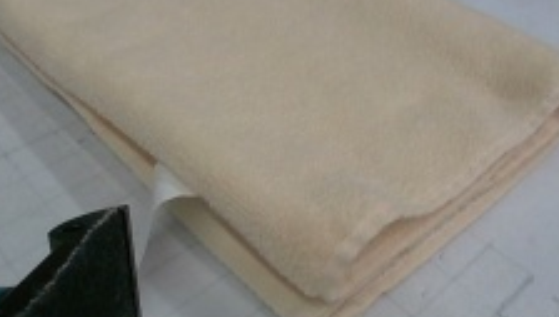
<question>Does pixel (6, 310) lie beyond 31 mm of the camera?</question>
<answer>Yep.</answer>
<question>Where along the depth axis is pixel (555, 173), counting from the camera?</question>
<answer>It's 23.6 cm away.</answer>
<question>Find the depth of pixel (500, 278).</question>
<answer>Maybe 19.5 cm.</answer>
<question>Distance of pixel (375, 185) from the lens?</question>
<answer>The depth is 18.8 cm.</answer>
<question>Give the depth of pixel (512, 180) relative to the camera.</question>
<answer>Close to 23.0 cm.</answer>
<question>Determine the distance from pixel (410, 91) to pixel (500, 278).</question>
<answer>My estimate is 9.0 cm.</answer>
